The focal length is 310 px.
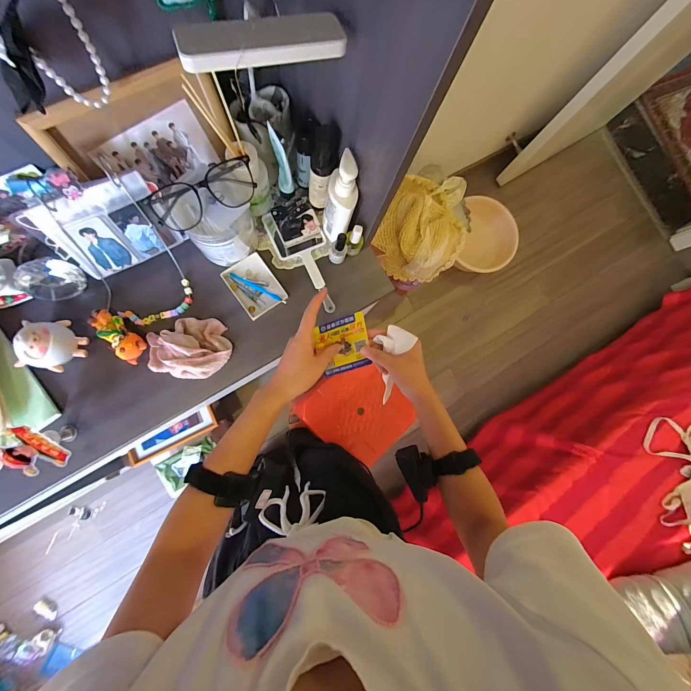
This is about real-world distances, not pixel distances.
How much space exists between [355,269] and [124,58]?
0.390m

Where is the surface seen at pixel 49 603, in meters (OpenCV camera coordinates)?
(-0.999, 0.870, 1.029)

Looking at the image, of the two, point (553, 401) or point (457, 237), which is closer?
point (457, 237)

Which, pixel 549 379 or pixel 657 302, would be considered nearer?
pixel 549 379

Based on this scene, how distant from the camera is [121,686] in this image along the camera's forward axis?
0.608ft

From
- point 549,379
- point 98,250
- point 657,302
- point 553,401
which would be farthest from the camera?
point 657,302

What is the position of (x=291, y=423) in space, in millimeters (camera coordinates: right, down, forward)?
(-214, 310, 1226)

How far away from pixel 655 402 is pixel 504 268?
29.08 inches

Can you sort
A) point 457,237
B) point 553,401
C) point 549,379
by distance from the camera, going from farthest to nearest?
point 549,379 → point 553,401 → point 457,237

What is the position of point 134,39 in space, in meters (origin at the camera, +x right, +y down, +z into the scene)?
(-0.240, -0.347, 0.351)

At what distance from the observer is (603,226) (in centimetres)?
147.0

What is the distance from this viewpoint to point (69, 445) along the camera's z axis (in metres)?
0.457

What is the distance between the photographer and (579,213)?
57.29 inches

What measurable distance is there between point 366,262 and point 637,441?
3.116ft

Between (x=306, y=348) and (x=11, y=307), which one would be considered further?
(x=11, y=307)

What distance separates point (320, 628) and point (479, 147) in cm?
176.5

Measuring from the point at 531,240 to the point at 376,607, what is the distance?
1675 mm

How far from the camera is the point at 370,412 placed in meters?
0.888

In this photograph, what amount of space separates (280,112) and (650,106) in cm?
212.9

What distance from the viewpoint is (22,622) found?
1.009 meters

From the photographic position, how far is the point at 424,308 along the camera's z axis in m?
1.420

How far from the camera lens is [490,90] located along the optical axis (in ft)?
4.131

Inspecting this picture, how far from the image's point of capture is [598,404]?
1024mm
